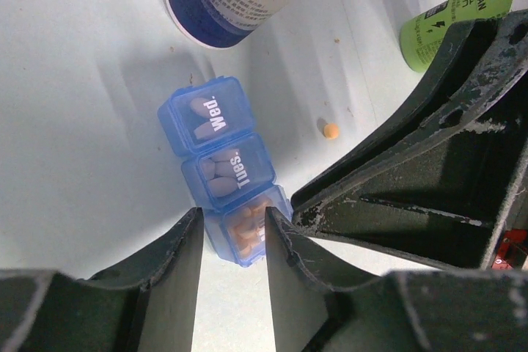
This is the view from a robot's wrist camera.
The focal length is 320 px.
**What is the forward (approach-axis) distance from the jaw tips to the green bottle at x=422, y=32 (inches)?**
Close to 7.1 inches.

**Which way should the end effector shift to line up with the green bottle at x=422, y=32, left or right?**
For the green bottle at x=422, y=32, it's right.

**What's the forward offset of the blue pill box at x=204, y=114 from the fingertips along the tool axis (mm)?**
29 millimeters forward.

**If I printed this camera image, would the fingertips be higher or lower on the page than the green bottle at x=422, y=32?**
In the camera image, the fingertips appear lower than the green bottle at x=422, y=32.

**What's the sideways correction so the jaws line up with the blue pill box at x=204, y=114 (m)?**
It comes to 0.012 meters to the left.

